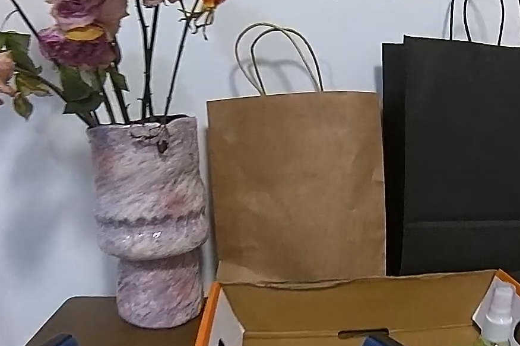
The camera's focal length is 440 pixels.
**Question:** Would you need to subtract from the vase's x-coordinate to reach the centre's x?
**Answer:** no

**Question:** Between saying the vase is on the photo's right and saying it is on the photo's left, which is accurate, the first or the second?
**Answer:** the second

